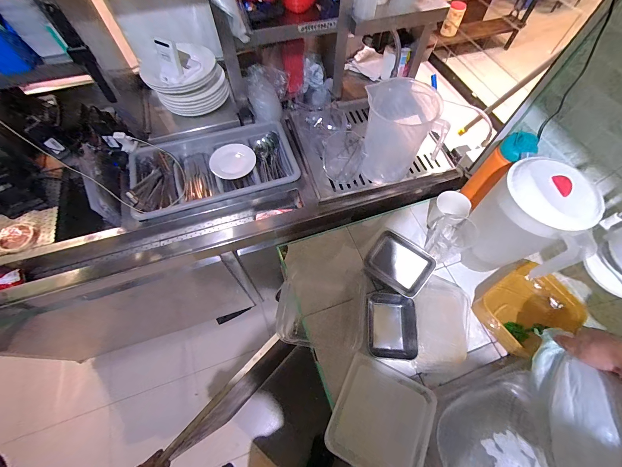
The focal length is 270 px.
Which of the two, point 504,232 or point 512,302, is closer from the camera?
point 504,232

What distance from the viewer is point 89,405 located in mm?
1324

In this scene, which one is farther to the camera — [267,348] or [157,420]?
[157,420]

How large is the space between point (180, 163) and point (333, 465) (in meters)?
1.395

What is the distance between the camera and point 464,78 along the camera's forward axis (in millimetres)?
2318

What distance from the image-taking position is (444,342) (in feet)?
1.870

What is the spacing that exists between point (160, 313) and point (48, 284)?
0.676m

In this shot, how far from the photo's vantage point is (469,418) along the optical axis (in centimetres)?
64.8

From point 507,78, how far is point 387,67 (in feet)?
5.918

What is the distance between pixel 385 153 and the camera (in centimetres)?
82.6

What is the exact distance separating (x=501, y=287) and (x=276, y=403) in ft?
3.650

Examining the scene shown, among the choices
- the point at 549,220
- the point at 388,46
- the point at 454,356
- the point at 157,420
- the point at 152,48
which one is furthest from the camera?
the point at 157,420

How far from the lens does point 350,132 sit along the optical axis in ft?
3.076

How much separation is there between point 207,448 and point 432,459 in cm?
106.7

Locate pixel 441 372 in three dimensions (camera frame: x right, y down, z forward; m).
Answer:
(0.279, 0.298, 0.576)

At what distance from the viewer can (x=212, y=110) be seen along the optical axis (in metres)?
0.935

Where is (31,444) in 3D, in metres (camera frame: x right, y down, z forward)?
(-1.298, 0.979, 1.250)

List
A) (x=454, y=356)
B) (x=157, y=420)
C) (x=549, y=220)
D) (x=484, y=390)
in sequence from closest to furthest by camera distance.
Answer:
(x=549, y=220)
(x=454, y=356)
(x=484, y=390)
(x=157, y=420)

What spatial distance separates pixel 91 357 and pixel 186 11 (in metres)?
1.631

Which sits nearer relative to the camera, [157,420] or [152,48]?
[152,48]

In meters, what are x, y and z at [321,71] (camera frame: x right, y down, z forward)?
(0.041, -0.620, 1.033)

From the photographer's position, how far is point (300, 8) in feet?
2.635

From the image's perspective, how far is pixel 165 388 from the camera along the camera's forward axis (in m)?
1.330
